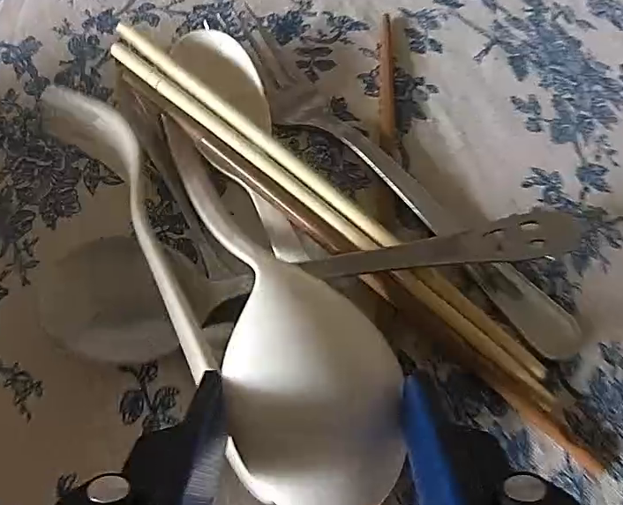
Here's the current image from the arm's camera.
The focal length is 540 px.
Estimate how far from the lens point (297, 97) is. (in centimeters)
20.4 centimeters
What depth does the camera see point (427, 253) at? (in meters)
0.155 meters
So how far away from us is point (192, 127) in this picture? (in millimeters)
181 millimeters
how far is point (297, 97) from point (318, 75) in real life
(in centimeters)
1.6 centimeters
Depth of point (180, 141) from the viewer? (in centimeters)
18.4 centimeters
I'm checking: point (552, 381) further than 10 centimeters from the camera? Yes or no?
Yes
